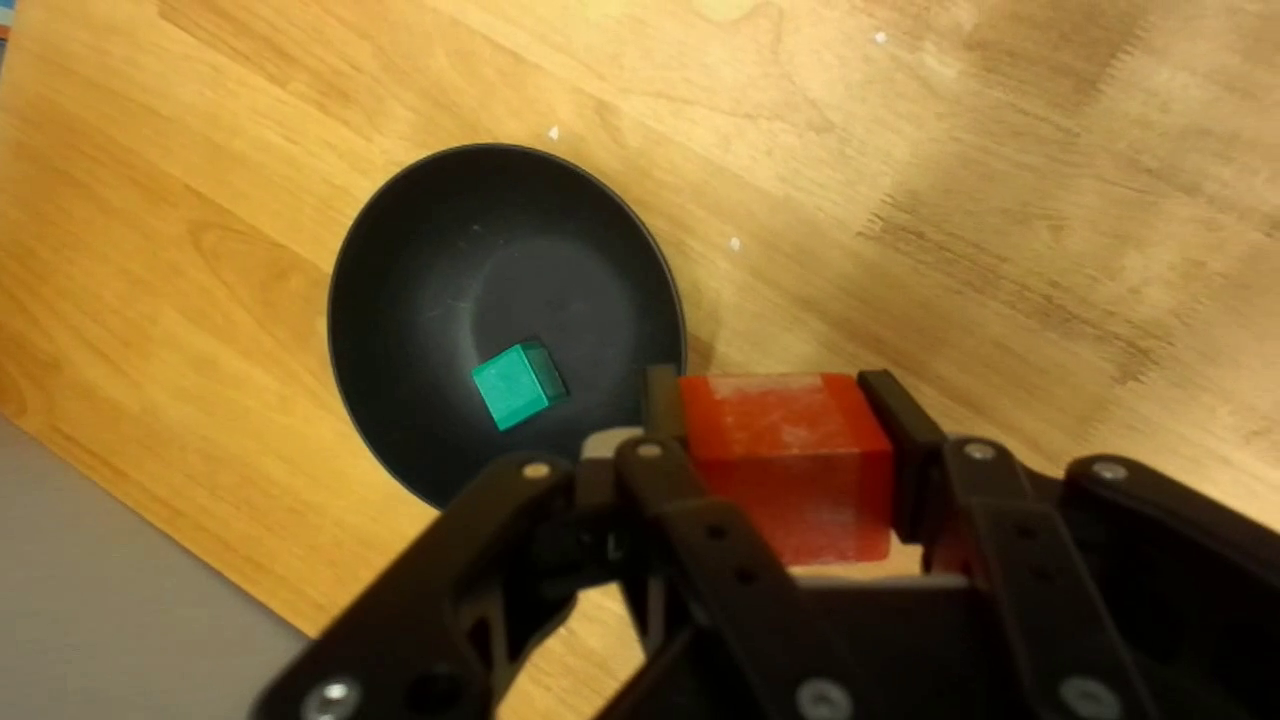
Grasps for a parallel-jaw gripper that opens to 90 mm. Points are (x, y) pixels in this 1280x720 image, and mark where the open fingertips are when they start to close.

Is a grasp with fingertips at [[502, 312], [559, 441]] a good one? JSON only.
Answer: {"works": true}

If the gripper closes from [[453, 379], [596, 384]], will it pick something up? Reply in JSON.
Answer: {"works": false, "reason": "blocked"}

